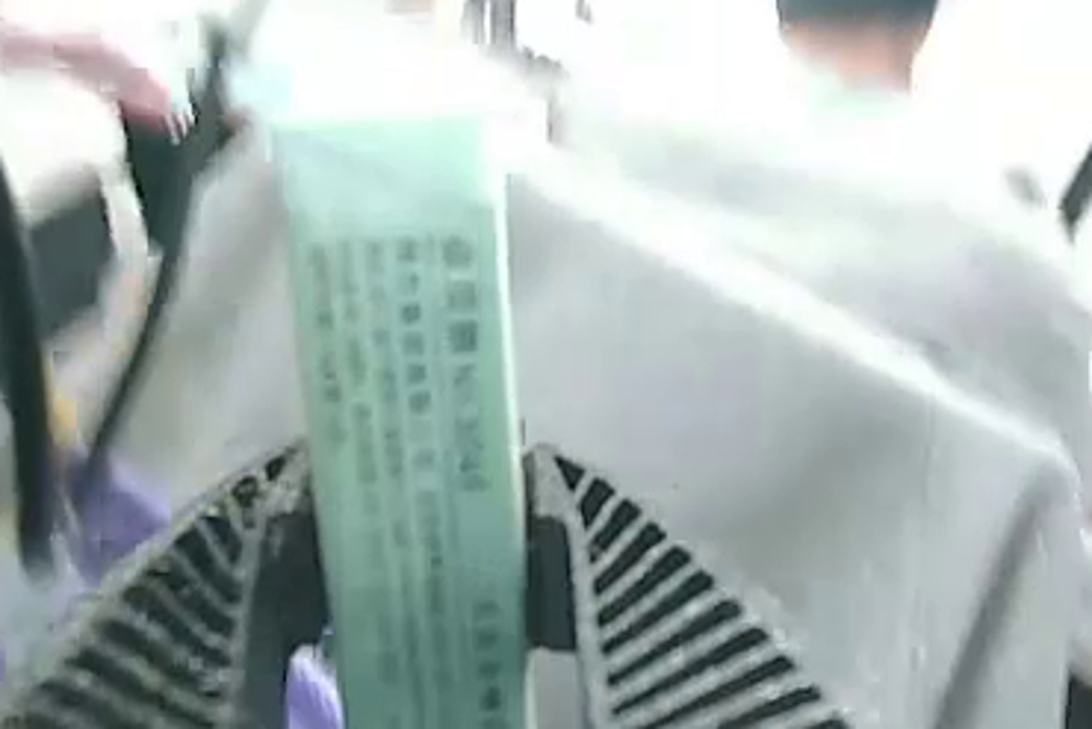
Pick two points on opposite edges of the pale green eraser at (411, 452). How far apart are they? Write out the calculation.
Actual span ≈ 1.7 cm
Endpoints: (313, 459), (516, 446)
Apparent span = √((516 - 313)² + (459 - 446)²) = 203 px
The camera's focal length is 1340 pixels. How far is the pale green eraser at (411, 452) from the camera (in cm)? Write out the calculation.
Distance from the camera = focal length · actual span / apparent span = 1340 · 1.7 / 203 = 11.2 cm
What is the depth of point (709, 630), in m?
0.099
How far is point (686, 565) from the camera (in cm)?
10.7
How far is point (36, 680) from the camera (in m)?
0.092
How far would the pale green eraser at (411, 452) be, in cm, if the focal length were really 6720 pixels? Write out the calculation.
Distance from the camera = focal length · actual span / apparent span = 6720 · 1.7 / 203 = 56.3 cm
